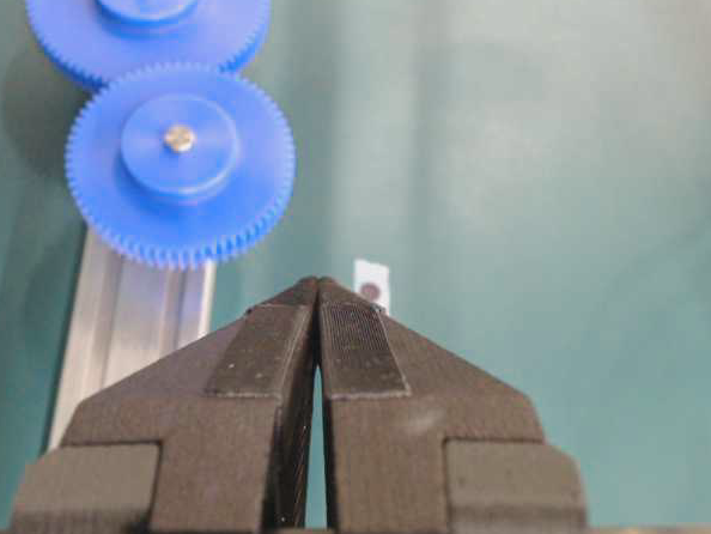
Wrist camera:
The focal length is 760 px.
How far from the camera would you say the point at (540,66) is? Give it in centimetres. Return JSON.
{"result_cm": 52.7}
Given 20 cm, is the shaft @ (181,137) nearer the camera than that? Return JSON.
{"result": false}
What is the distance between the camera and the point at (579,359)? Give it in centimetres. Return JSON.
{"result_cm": 41.3}
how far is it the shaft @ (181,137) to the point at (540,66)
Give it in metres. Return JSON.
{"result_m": 0.290}
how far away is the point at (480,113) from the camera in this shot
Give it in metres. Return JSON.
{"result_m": 0.494}
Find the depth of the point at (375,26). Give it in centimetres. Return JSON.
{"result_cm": 51.8}
